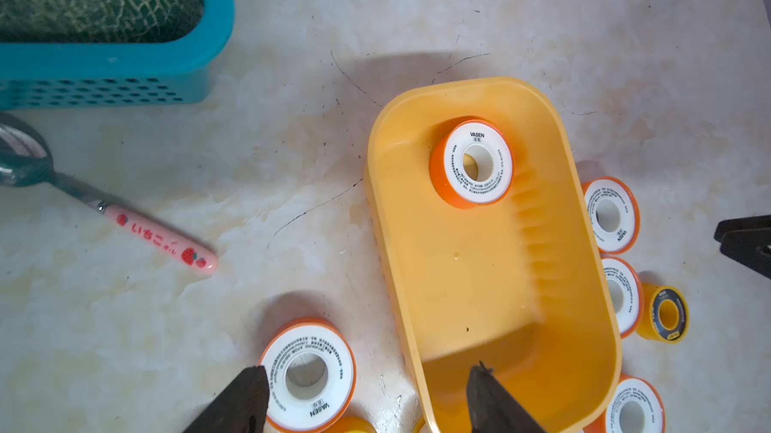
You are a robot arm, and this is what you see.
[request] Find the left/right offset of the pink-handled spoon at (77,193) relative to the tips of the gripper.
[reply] Around 19.3 cm left.
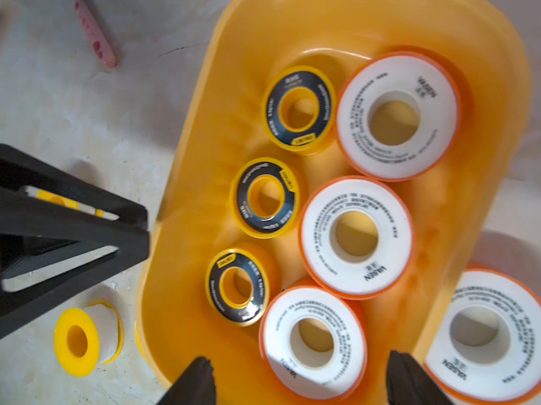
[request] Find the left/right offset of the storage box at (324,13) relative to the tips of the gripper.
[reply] Around 1.2 cm right.
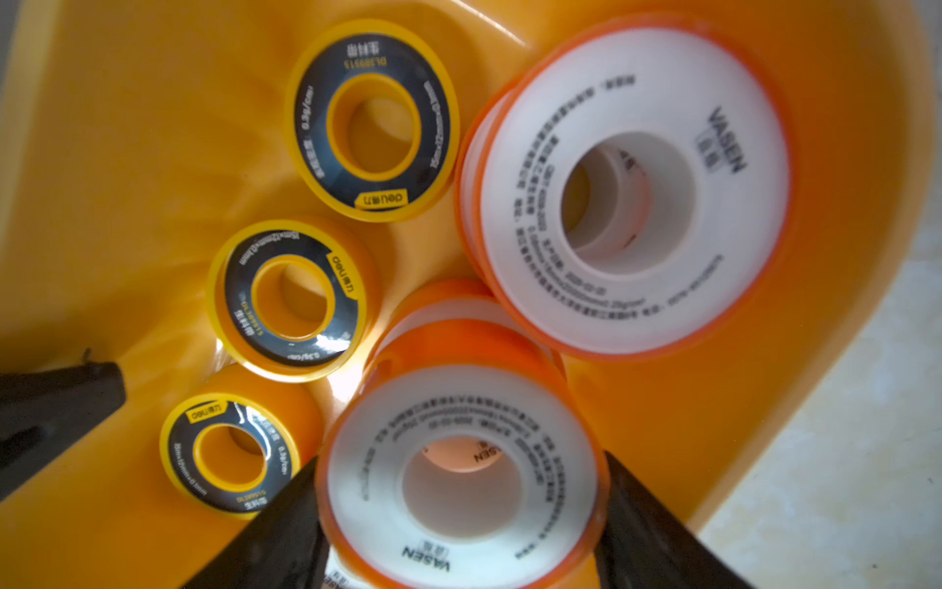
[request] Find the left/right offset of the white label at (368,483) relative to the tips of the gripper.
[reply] Around 2.6 cm left.
